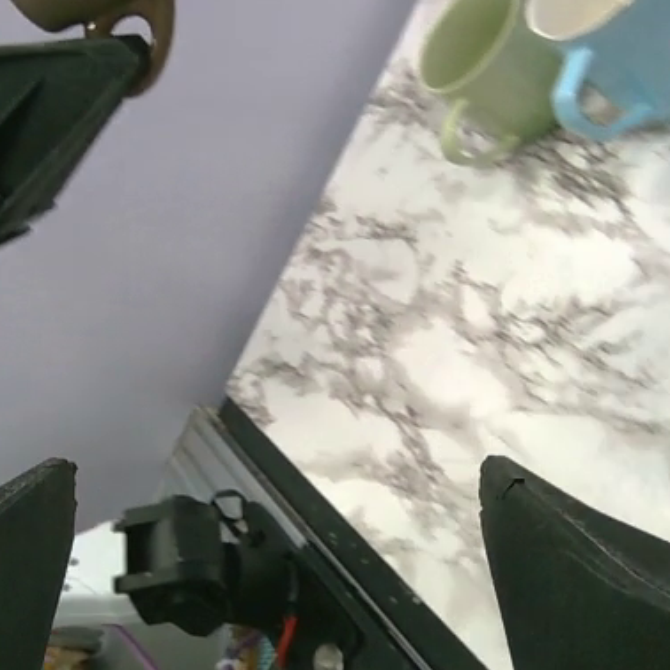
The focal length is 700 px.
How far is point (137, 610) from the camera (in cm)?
48.5
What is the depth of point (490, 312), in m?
0.504
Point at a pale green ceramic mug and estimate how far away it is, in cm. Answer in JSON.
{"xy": [486, 64], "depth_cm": 45.6}
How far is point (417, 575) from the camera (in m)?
0.481
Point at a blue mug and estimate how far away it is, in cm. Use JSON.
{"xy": [644, 29], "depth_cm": 35.7}
